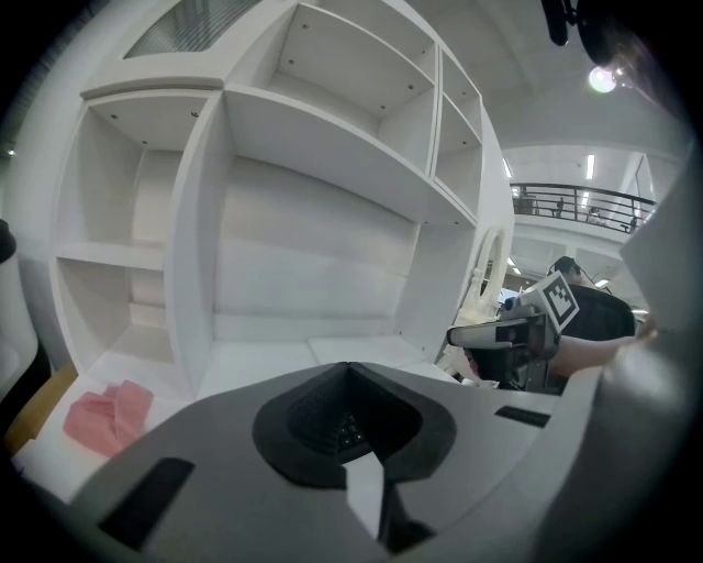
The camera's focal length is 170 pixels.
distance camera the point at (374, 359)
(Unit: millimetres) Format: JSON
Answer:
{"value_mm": 487}
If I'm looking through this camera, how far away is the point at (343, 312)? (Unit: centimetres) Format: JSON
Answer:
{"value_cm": 58.5}
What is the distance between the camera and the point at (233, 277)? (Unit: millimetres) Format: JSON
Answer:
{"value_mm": 398}
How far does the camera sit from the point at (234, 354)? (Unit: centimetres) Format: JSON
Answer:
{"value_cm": 36.2}
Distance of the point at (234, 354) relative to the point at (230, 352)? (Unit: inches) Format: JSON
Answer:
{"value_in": 0.6}
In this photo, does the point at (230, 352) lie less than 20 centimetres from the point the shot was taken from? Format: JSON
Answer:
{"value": false}
